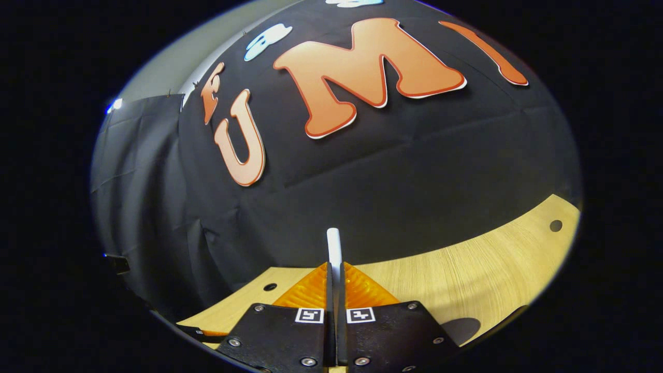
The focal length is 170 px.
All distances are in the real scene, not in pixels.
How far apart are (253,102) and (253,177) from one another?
24.9cm

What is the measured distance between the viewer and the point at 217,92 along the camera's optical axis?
419 mm

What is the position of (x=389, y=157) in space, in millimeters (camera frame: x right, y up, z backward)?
(104, 71, -287)

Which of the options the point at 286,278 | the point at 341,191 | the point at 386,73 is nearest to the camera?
the point at 386,73

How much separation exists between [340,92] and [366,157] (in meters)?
0.156

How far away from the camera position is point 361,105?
0.873 feet

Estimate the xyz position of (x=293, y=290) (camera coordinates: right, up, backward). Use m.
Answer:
(-0.025, -0.074, -0.089)

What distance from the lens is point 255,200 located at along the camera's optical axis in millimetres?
480

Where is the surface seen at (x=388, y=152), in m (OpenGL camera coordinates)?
(0.102, 0.080, -0.285)

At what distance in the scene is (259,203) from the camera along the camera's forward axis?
0.477 meters

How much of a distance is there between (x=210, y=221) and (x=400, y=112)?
780 mm

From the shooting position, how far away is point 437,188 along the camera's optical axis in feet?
0.893

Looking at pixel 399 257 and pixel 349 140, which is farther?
pixel 399 257

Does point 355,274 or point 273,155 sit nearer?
point 355,274

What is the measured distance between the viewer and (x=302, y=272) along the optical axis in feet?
1.597

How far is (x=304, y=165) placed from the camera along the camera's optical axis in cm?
36.5

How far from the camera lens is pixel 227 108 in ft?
1.359

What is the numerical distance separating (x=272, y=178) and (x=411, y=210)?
13.62 inches

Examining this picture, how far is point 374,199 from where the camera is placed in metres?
0.331

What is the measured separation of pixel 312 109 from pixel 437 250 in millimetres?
468

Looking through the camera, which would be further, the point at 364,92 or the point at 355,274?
the point at 364,92

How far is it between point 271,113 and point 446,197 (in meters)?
0.443

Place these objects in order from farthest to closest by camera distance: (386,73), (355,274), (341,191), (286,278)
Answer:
(286,278) > (341,191) > (386,73) > (355,274)
